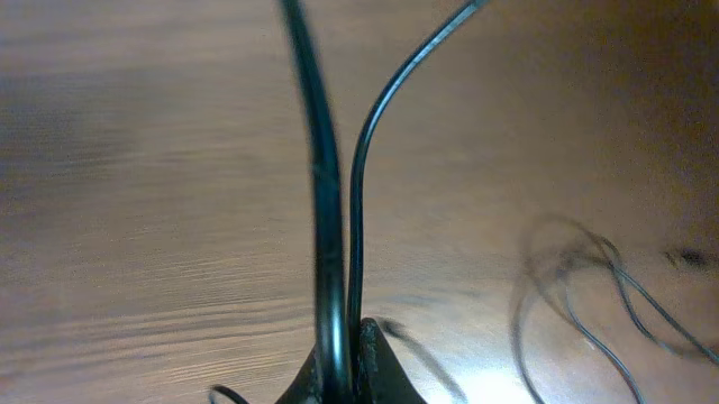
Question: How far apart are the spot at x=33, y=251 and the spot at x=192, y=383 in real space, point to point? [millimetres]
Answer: 182 millimetres

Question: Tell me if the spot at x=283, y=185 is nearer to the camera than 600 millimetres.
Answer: yes

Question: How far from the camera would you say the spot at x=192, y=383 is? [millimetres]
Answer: 308 millimetres

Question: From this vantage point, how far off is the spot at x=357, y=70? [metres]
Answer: 0.384 metres

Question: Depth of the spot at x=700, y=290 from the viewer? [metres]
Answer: 0.369 metres

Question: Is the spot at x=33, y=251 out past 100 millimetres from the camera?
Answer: yes

